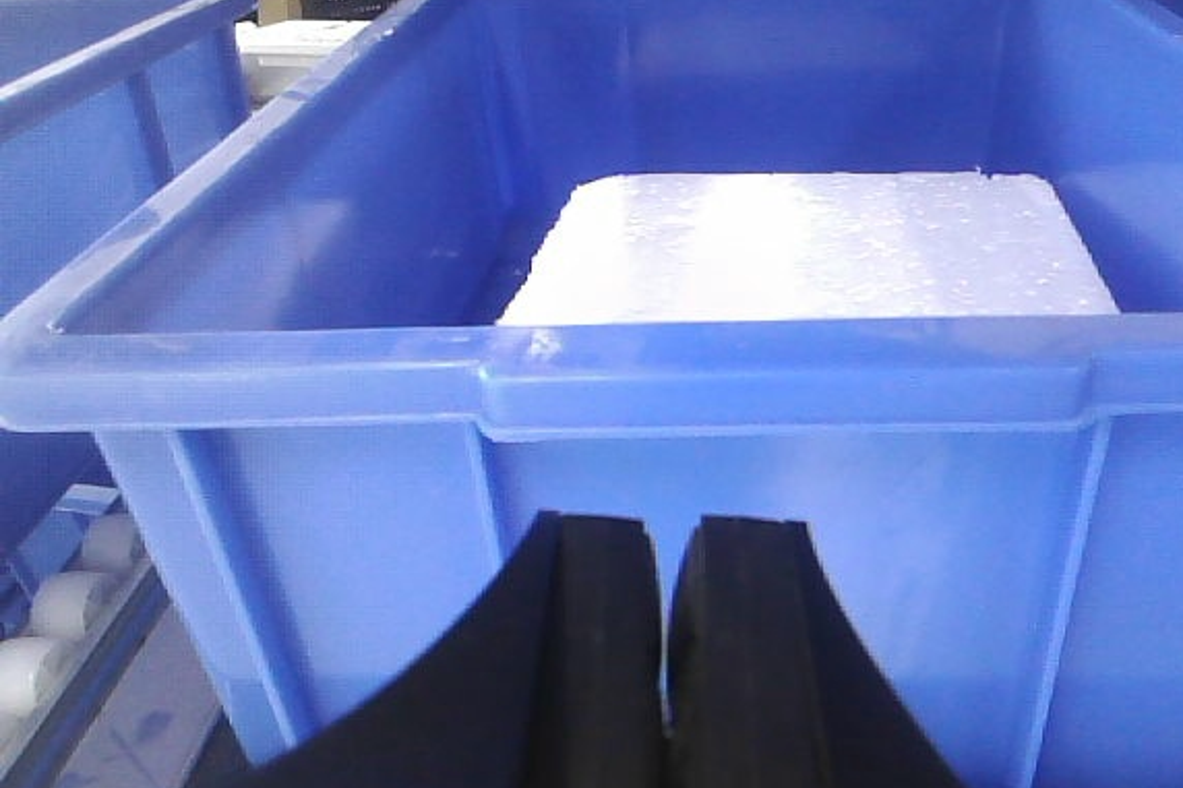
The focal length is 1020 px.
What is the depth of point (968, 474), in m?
0.236
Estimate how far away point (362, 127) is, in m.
0.424
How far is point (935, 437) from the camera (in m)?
0.230
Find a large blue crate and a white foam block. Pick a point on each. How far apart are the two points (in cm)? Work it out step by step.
Large blue crate: at (681, 387), depth ≈ 20.4 cm
White foam block: at (805, 243), depth ≈ 46.0 cm
Gap across the image ≈ 9.0 cm
Depth gap = 46.0 - 20.4 = 25.6 cm
Distance = sqrt(gap across the image^2 + depth gap^2) = sqrt(9.0^2 + 25.6^2) = 27.1 cm
